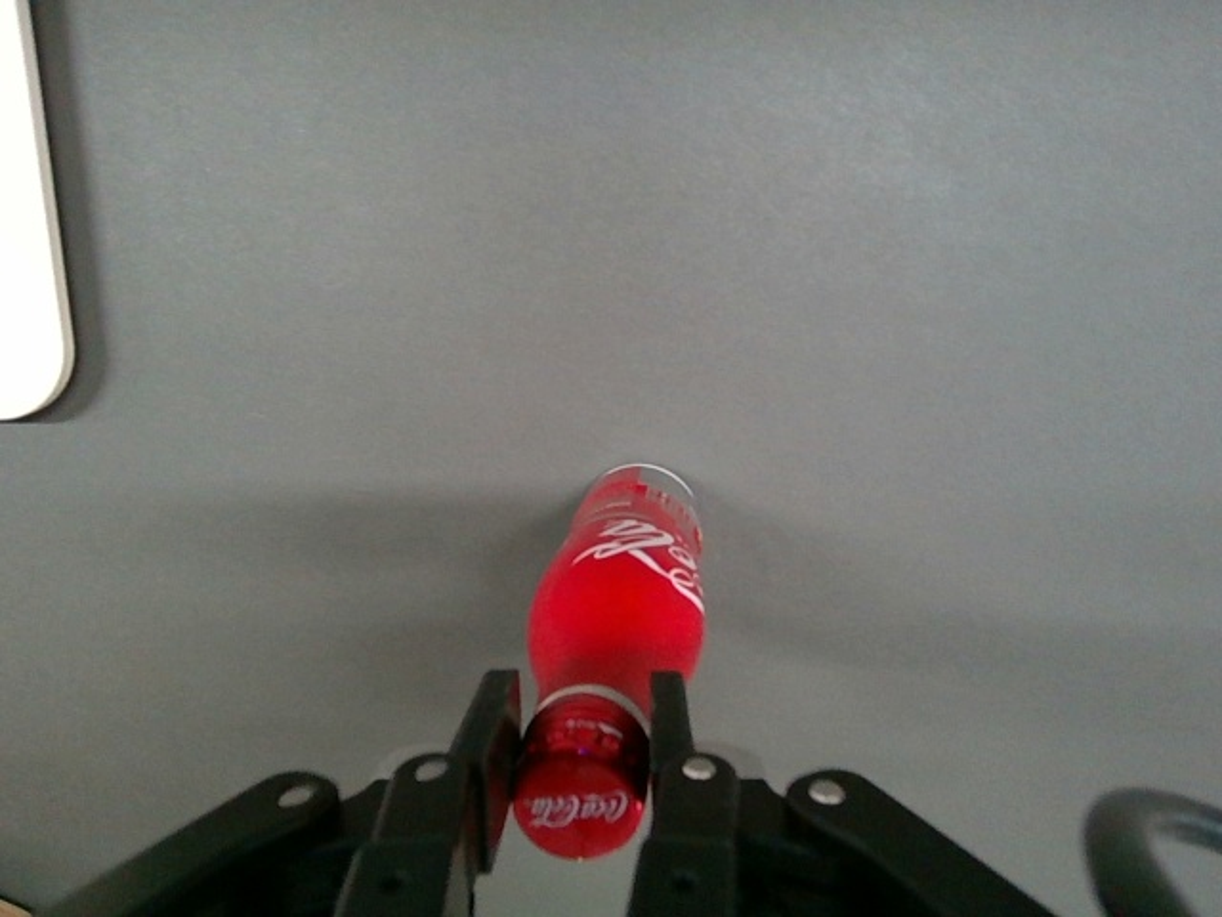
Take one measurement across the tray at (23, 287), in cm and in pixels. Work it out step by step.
Actual span ≈ 15.0 cm
Opposite edges: (38, 52), (38, 411)
Span in pixels = 411 - 52 = 359 px
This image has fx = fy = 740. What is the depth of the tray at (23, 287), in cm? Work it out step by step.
Depth = focal length · actual span / span in pixels = 740 · 15.0 / 359 = 30.9 cm
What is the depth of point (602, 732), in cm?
13.6
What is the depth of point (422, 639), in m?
0.339
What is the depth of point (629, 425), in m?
0.316
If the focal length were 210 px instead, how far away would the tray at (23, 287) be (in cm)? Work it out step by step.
Depth = focal length · actual span / span in pixels = 210 · 15.0 / 359 = 8.8 cm
